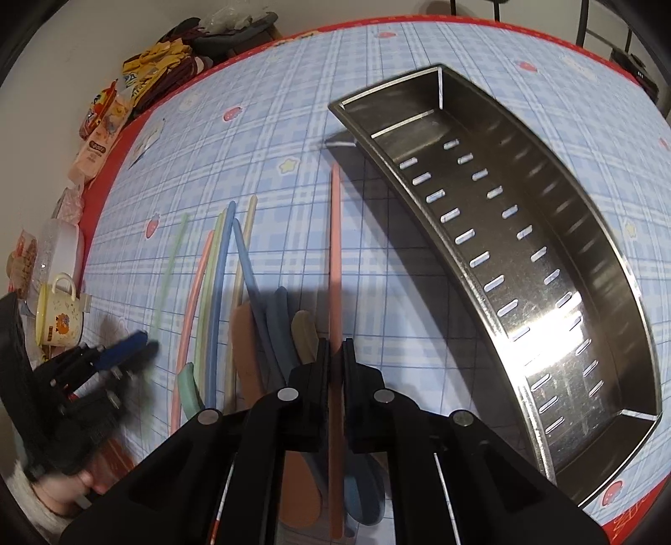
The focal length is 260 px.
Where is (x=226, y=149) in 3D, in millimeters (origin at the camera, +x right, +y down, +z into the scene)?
(-109, -131, 222)

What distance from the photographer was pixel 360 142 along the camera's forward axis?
126 mm

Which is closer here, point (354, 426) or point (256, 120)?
point (354, 426)

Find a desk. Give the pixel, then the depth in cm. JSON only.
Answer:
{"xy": [293, 125], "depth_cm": 20.2}

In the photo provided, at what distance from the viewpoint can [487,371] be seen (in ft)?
0.372

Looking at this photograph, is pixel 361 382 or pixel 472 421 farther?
pixel 361 382

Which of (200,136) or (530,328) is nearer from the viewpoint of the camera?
(530,328)

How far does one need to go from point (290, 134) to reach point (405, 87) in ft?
0.349

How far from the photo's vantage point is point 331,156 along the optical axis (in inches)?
7.01

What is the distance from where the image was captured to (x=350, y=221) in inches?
6.26

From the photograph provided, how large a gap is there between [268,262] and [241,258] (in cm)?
2.4

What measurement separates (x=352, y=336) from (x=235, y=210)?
135 millimetres

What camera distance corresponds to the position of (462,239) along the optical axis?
0.440 feet

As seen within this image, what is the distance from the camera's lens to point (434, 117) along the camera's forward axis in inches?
6.33

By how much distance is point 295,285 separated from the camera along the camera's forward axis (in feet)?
0.521

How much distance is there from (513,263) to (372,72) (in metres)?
0.223

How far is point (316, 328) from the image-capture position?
5.82 inches

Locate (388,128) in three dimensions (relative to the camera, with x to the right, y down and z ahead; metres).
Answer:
(0.041, -0.113, 0.167)
